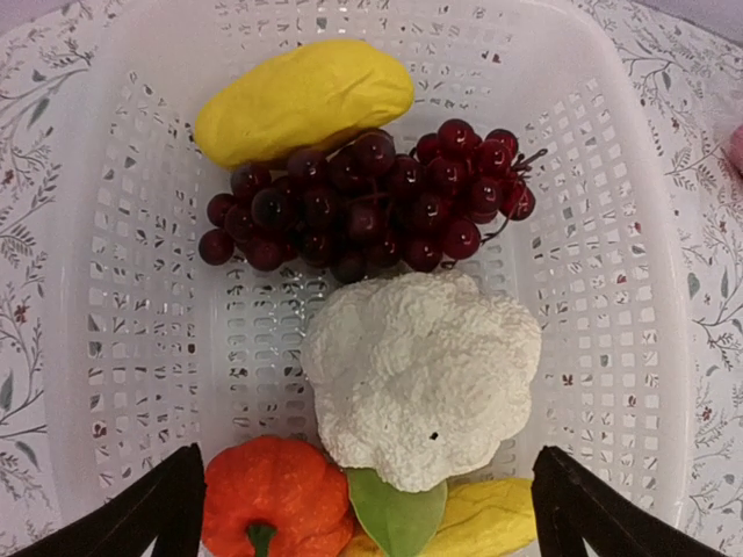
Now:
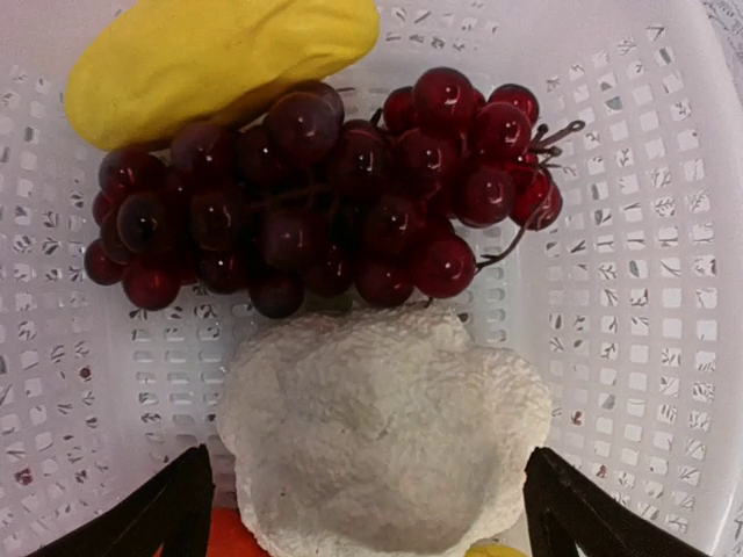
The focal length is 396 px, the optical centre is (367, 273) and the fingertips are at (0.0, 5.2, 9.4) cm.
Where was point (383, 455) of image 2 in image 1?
[431, 345]
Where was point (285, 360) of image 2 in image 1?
[361, 299]
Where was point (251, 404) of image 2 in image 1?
[337, 329]
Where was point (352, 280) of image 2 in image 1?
[401, 254]
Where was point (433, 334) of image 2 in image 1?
[456, 283]
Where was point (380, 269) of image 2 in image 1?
[420, 244]
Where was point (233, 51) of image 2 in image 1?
[331, 105]
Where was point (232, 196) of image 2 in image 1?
[330, 194]
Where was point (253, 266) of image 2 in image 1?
[335, 247]
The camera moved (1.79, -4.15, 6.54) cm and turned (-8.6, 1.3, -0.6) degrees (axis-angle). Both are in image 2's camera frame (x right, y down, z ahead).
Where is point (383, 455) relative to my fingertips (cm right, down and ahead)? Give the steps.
Match in image 1: (431, 345)
Lens distortion: small
Corrected for the turn = (431, 345) rotated by (8.6, -1.3, 0.6) degrees = (420, 285)
Disparity in y = 285 − 455 = -170 px
Pixels from centre = 285 − 273 = 12 px
Depth = (focal length × move down − pixels from centre × move ahead) ÷ disparity = (396 × (-4.15) − 12 × 6.54) ÷ (-170) = (-1643.4 − 78.48) ÷ (-170) = -1721.88 ÷ (-170) = 10.1 cm
Right of the camera ≈ 0.4 cm
Down from the camera ≈ 5.0 cm
From the fingertips = (right, down, depth) − fingertips = (0.4, 5.0, 10.1) − (0.0, 5.2, 9.4) = (0.4, -0.2, 0.7) cm
Would the fingertips close on that exact spot? maybe
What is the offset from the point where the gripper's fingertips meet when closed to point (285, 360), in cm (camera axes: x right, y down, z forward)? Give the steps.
Match in image 1: (361, 299)
Lens distortion: small
Corrected for the turn = (361, 299) rotated by (8.6, -1.3, 0.6) degrees = (352, 239)
Disparity in y = 239 − 360 = -121 px
Pixels from centre = 239 − 273 = -34 px
Depth = (focal length × move down − pixels from centre × move ahead) ÷ disparity = (396 × (-4.15) − (-34) × 6.54) ÷ (-121) = (-1643.4 − (-222.36)) ÷ (-121) = -1421.04 ÷ (-121) = 11.7 cm
Right of the camera ≈ -2.5 cm
Down from the camera ≈ 2.7 cm
From the fingertips = (right, down, depth) − fingertips = (-2.5, 2.7, 11.7) − (0.0, 5.2, 9.4) = (-2.5, -2.5, 2.3) cm
Would the fingertips close on that exact spot? no
